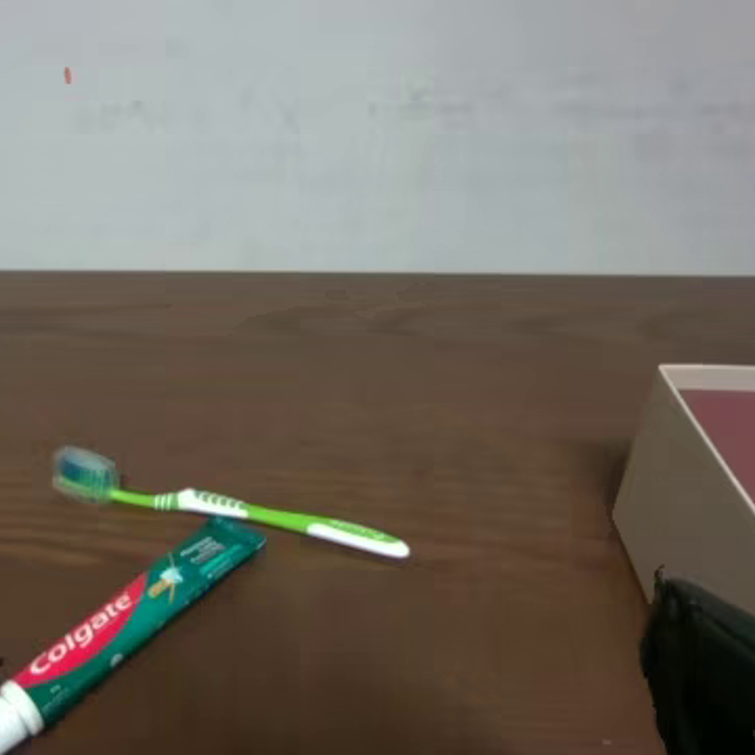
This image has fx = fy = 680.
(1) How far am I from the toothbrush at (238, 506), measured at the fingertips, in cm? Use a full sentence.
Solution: The toothbrush at (238, 506) is located 25.6 centimeters from the end effector's fingertips.
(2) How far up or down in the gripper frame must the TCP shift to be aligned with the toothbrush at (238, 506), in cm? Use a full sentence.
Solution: In the tool frame, the vertical correction needed to align with the toothbrush at (238, 506) is 13.9 centimeters down.
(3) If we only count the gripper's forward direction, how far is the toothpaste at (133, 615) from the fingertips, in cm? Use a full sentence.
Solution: Looking down the gripper's axis, the fingertips are behind the toothpaste at (133, 615) by 13.7 centimeters.
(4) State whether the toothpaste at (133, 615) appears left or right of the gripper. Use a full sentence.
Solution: In this image, the toothpaste at (133, 615) sits on the gripper's left.
